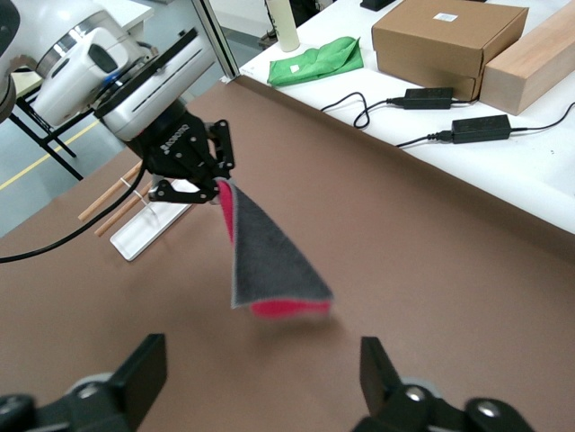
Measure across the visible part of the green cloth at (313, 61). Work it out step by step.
True span ≈ 28.6 cm
Endpoints: (269, 73), (360, 50)
Span in the image = √((360 - 269)² + (73 - 50)²) = 94 px
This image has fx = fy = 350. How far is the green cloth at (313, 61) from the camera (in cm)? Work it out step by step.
Depth = focal length · true span / span in the image = 350 · 28.6 / 94 = 106.5 cm
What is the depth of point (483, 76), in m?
0.772
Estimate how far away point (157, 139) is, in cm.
36.8
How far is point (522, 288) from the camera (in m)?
0.542
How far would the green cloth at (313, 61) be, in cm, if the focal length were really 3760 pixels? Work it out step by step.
Depth = focal length · true span / span in the image = 3760 · 28.6 / 94 = 1144.0 cm
